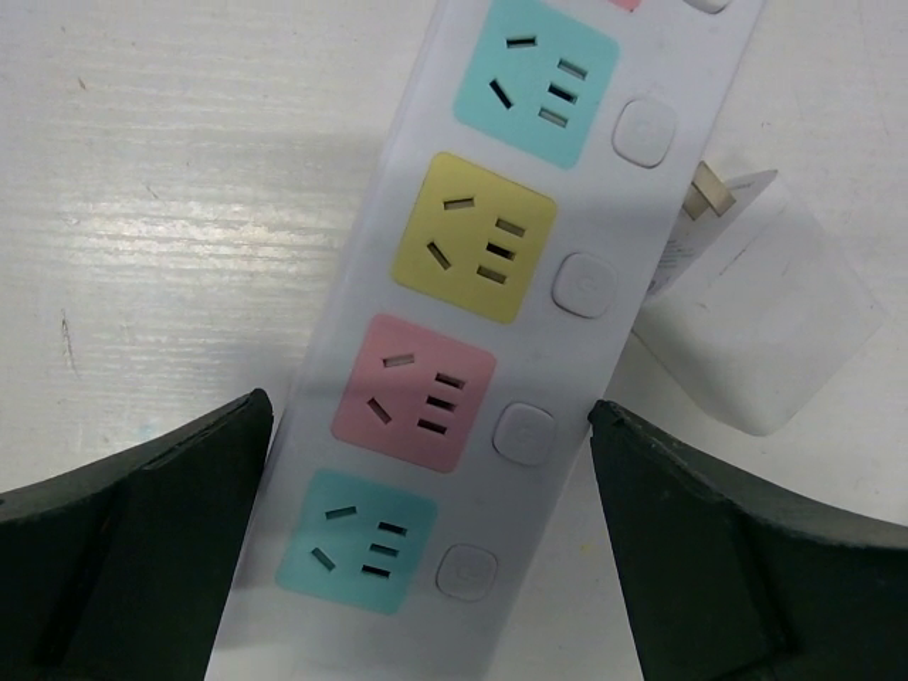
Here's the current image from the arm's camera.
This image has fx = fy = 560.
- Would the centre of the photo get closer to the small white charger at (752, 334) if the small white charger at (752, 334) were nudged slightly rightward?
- No
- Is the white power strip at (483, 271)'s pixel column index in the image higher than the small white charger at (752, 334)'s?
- No
